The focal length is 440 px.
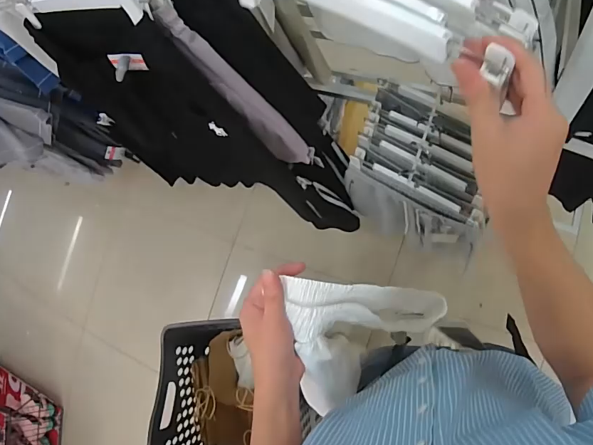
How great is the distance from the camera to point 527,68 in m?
0.25

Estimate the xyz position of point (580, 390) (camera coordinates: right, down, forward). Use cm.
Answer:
(27.7, 16.4, 34.0)

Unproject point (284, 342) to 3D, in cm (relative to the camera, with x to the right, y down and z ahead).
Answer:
(-1.3, 11.9, 42.6)

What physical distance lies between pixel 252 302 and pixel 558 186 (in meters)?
0.78

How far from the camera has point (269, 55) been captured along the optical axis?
2.101ft

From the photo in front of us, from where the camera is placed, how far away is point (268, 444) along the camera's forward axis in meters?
0.42

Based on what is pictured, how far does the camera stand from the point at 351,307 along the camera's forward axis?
491mm

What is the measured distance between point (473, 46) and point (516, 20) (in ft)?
0.17

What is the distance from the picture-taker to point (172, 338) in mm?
1143

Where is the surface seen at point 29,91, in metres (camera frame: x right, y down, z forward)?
(-0.764, -0.377, 1.040)

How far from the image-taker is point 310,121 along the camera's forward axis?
82.3 cm

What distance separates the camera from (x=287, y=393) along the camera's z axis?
1.408 feet

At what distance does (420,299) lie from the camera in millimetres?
569

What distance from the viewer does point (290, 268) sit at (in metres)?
0.46
